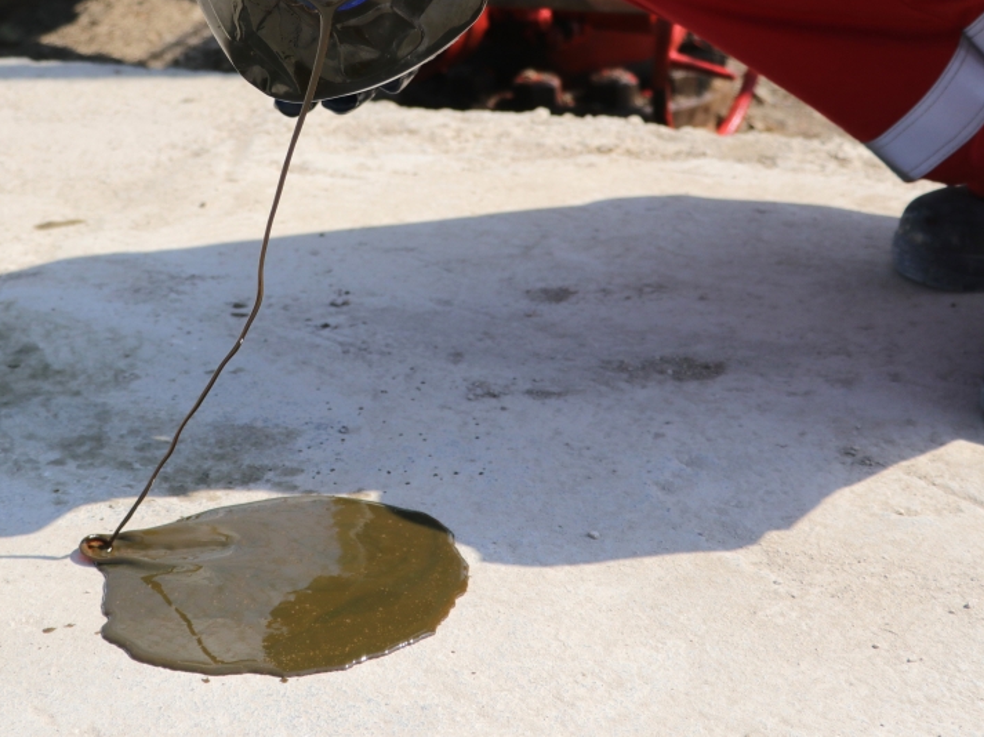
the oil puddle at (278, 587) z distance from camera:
1.19 m
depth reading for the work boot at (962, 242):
1.48 m
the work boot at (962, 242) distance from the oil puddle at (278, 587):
0.57 m
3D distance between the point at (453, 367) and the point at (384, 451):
0.12 m
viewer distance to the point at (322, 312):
1.49 m
